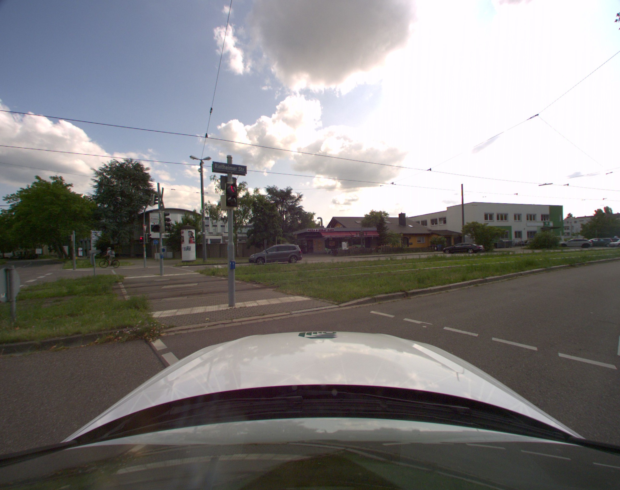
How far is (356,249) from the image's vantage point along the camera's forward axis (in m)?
32.9

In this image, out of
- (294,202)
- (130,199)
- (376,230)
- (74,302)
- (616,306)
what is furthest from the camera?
(294,202)

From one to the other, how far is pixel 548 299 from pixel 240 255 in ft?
117

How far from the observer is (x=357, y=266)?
48.8 ft

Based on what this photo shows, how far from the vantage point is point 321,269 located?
14.1 m

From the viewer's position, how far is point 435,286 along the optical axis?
7031 millimetres

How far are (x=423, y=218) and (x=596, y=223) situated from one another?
127 feet

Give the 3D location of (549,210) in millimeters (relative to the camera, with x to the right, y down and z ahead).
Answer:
(54618, -7587, 53962)

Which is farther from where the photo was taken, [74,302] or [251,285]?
[251,285]

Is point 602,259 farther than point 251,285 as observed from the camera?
Yes

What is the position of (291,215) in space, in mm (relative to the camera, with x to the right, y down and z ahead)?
(-5883, -7076, 58976)

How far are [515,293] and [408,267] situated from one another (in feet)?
23.9

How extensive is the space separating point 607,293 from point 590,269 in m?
6.09

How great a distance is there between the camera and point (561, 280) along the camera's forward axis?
8.11 meters

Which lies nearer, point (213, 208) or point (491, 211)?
point (213, 208)

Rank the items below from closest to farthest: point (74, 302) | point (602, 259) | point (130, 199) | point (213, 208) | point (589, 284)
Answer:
point (74, 302), point (589, 284), point (602, 259), point (213, 208), point (130, 199)

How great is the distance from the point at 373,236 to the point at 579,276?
3394 cm

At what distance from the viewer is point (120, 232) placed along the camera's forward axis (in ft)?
128

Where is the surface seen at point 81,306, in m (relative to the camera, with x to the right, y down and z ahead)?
(-5.43, 1.44, 5.41)

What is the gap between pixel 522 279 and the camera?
8379mm

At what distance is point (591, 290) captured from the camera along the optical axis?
6.58m

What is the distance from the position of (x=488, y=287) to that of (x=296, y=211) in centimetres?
6137

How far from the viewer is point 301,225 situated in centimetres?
6181
